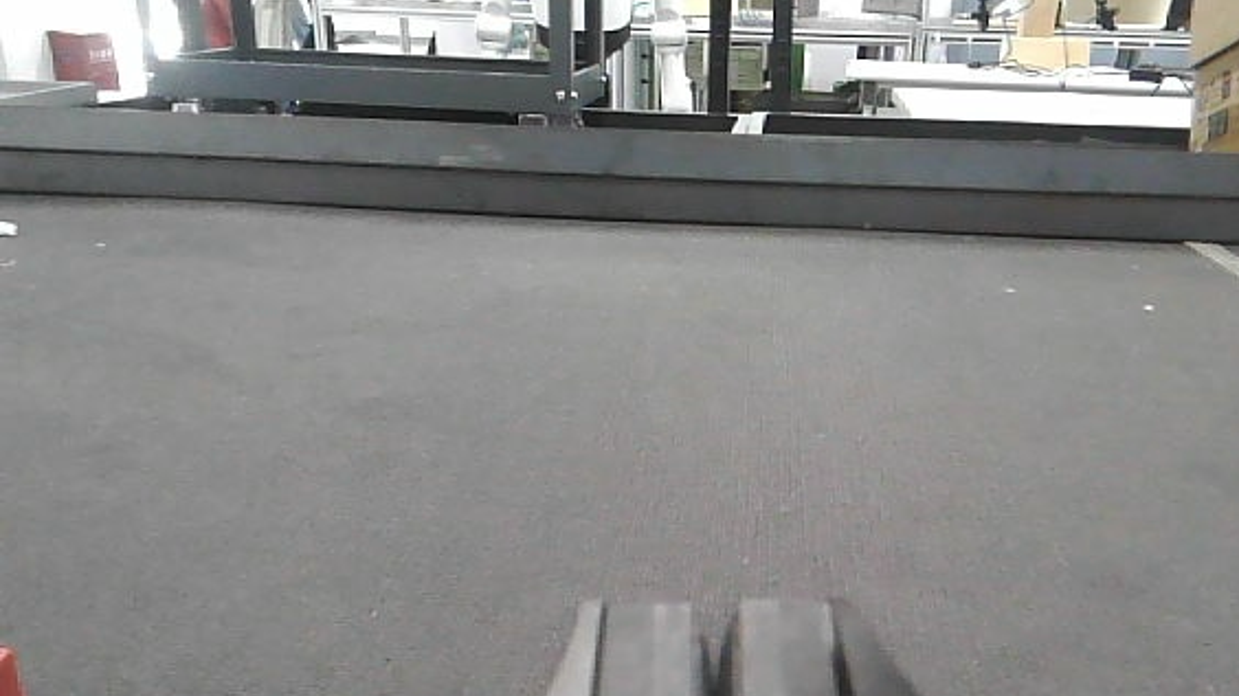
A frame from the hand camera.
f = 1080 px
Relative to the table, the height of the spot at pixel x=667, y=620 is 0.164 metres.
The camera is 0.225 metres above the table.
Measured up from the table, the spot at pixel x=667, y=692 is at 0.164 metres.
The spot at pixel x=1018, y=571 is 0.000 metres above the table.
